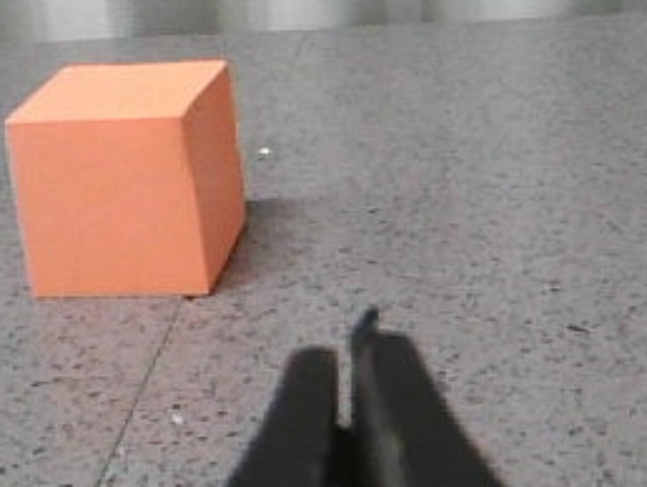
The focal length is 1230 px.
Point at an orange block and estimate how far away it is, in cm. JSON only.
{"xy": [126, 179], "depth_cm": 39.1}
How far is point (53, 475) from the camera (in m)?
0.310
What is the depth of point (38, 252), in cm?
40.2
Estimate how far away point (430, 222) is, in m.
0.441
